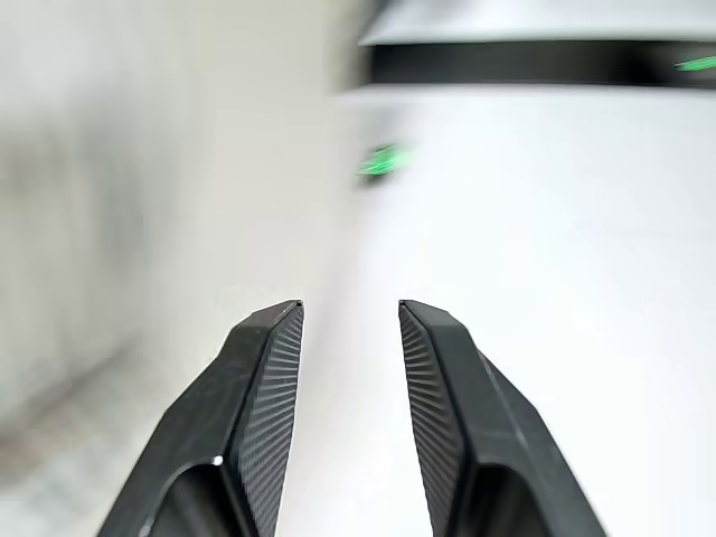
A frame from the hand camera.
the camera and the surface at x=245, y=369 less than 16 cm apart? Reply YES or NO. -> YES
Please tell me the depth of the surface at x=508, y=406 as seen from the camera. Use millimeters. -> Somewhere near 60 mm.
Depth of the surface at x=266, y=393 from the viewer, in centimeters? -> The camera is 6.8 cm from the surface at x=266, y=393.
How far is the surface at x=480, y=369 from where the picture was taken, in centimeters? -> Looks like 6.5 cm.
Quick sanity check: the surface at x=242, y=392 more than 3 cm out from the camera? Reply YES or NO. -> YES
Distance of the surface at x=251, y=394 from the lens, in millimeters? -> It's roughly 63 mm from the lens.
